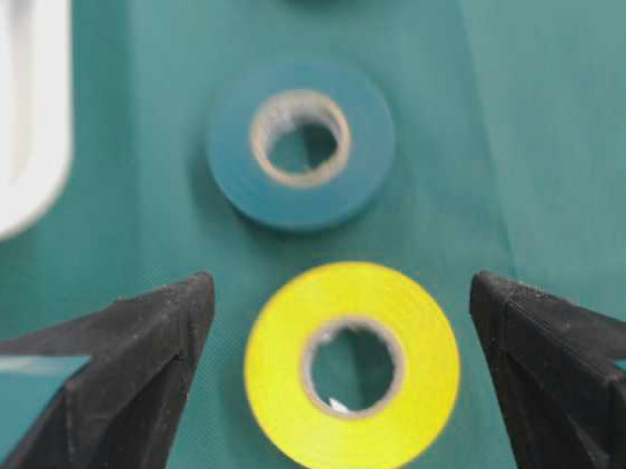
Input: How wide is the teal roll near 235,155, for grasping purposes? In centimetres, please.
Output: ~7.2 centimetres.
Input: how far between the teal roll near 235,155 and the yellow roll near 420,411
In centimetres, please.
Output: ~11.7 centimetres.
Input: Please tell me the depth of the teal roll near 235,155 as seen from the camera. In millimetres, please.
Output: ~269 millimetres.
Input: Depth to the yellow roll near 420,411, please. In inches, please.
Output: ~9.6 inches.
